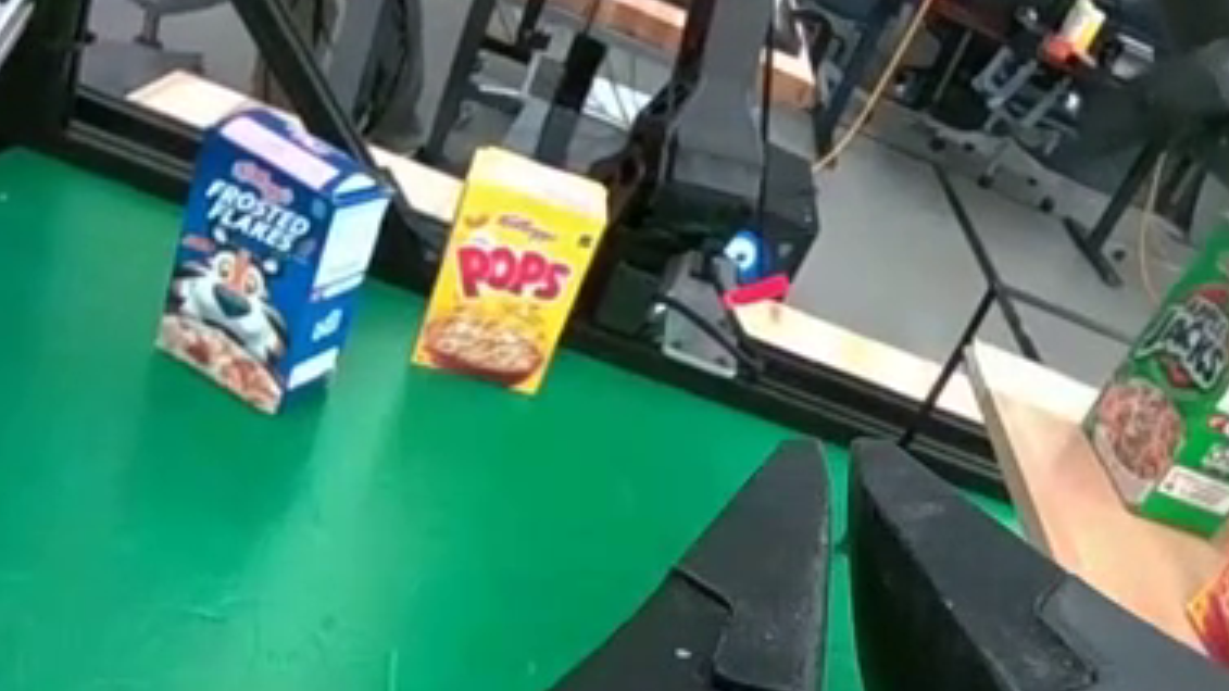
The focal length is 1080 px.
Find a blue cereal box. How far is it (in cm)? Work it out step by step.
Position in the image: (288, 206)
Endpoints: (182, 234), (357, 288)
Apparent size = sqrt((357 - 182)**2 + (288 - 234)**2) = 183 px
Real size ~ 8.1 cm
Distance from the camera = focal length * real size / apparent size = 1080 * 8.1 / 183 = 47.8 cm
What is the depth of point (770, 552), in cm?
8.0
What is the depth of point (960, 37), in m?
4.410
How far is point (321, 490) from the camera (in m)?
0.482
